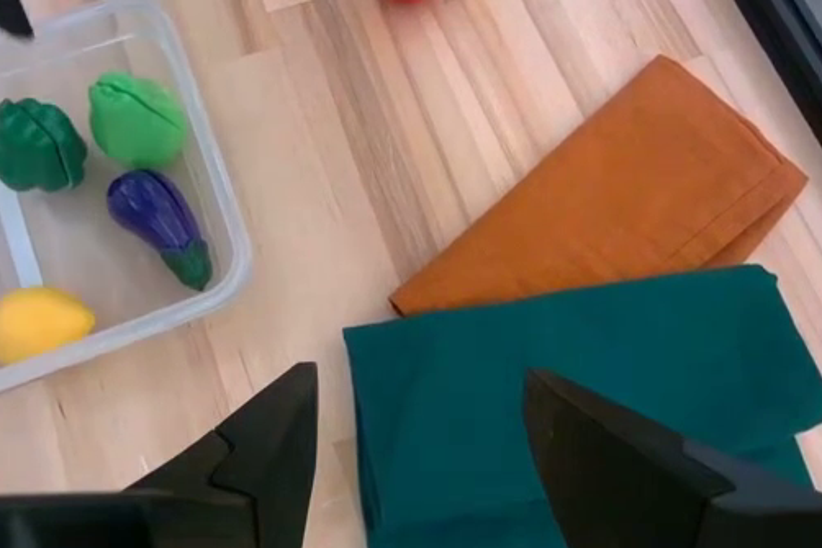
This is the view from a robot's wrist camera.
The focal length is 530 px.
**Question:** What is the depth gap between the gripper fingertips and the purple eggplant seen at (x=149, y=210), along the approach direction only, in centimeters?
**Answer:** 17.8cm.

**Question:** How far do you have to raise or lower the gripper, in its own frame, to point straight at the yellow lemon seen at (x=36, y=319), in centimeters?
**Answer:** 4.3cm down.

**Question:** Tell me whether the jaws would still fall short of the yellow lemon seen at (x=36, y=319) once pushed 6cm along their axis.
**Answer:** Yes.

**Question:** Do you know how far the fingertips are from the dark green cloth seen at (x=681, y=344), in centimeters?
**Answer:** 23.1cm.

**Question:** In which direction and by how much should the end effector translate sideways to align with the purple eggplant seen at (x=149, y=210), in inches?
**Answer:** 4.8in to the left.

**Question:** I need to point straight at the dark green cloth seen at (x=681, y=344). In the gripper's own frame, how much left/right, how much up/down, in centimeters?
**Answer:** 15.6cm to the right, 6.4cm down.

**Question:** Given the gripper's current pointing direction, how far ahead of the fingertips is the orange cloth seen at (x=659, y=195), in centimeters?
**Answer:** 21.4cm.

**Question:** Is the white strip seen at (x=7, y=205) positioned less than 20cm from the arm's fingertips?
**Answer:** No.

